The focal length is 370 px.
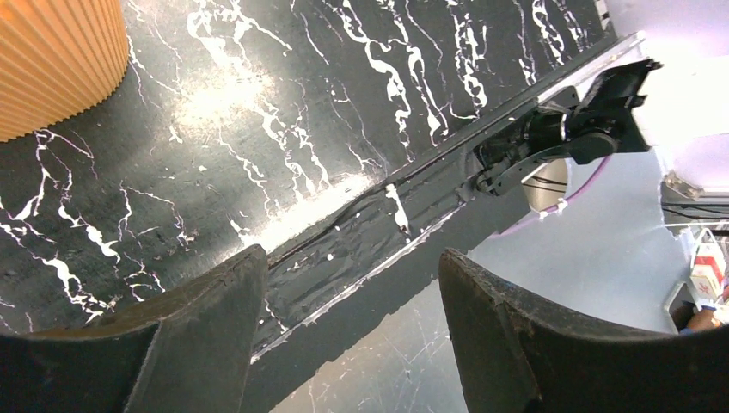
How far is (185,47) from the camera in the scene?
0.32 meters

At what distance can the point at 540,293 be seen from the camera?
0.51m

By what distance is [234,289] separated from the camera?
0.362 feet

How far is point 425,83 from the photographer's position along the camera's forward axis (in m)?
0.42

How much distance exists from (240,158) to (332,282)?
15.2cm

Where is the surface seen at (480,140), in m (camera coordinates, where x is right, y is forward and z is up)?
(0.151, 0.455, 0.085)

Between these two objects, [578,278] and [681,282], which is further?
[681,282]

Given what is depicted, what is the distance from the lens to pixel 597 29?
0.54 m

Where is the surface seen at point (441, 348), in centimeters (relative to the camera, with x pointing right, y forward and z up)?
(10.0, 44.1, -16.5)

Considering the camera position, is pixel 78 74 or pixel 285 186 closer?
pixel 78 74

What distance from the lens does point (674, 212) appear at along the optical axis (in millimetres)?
635

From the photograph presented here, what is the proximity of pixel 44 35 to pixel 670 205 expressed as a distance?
0.83 metres

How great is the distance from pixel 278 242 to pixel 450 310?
248mm

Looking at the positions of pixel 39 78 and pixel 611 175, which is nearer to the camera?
pixel 39 78

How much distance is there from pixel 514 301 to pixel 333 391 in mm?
343

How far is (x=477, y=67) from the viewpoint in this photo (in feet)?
1.48

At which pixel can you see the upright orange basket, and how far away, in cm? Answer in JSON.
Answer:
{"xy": [52, 59], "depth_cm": 17.6}

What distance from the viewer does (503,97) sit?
470mm
